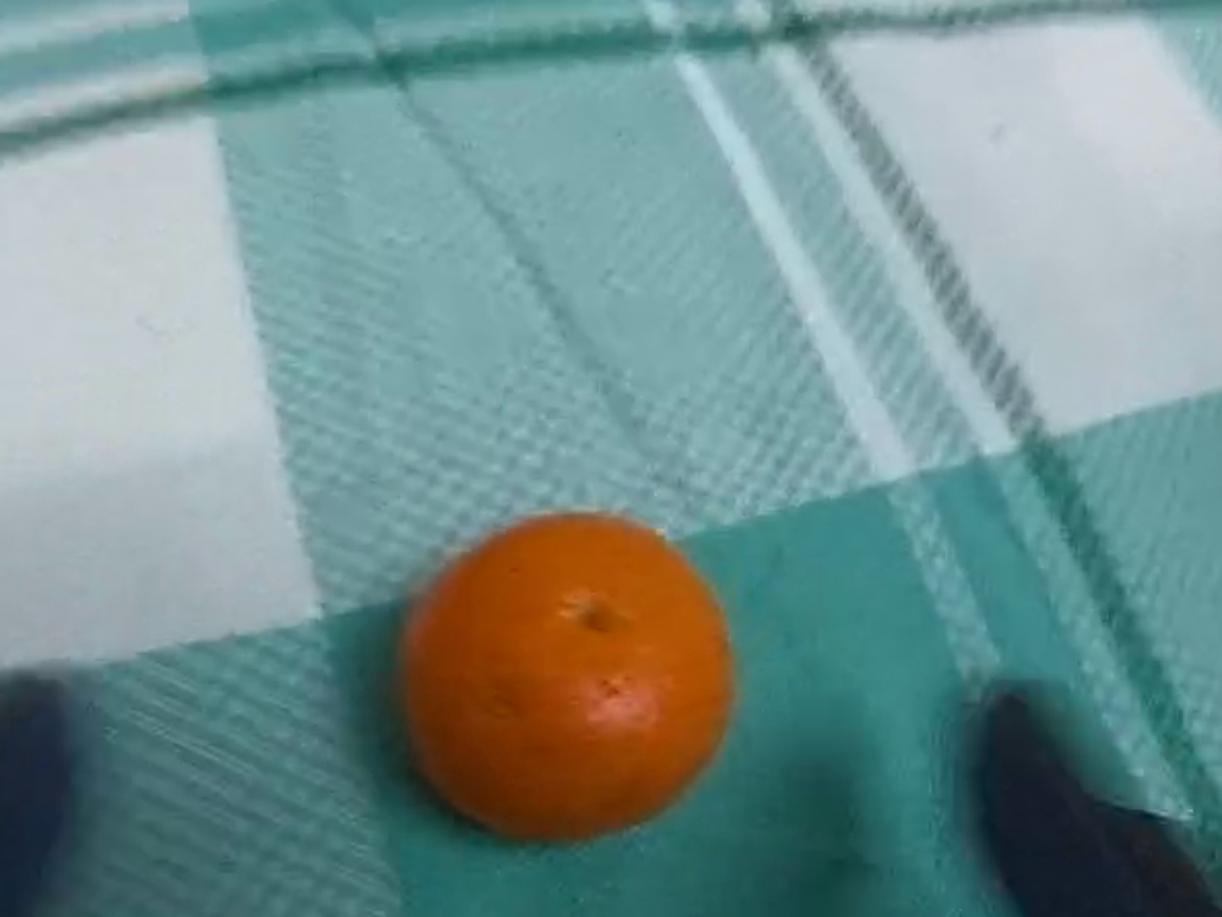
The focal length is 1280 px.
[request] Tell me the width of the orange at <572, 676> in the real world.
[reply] 3.1 cm
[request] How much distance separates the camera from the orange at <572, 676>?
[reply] 11.3 cm
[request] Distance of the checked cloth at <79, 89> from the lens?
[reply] 17.7 cm
